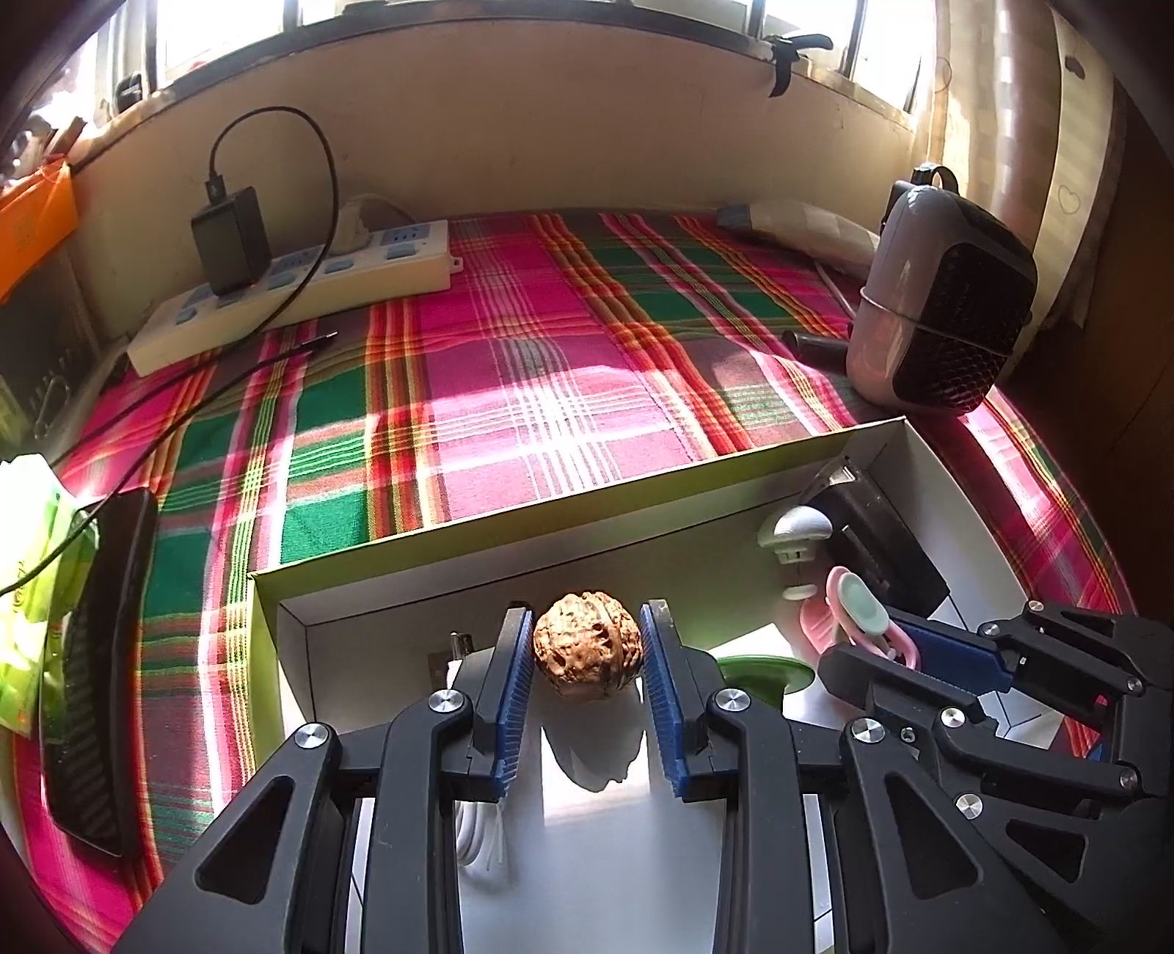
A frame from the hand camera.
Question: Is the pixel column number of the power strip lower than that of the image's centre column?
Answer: yes

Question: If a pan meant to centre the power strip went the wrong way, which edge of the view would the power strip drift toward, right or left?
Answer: left

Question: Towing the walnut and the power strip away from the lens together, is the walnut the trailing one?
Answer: yes

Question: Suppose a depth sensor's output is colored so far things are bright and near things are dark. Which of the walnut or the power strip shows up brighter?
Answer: the power strip

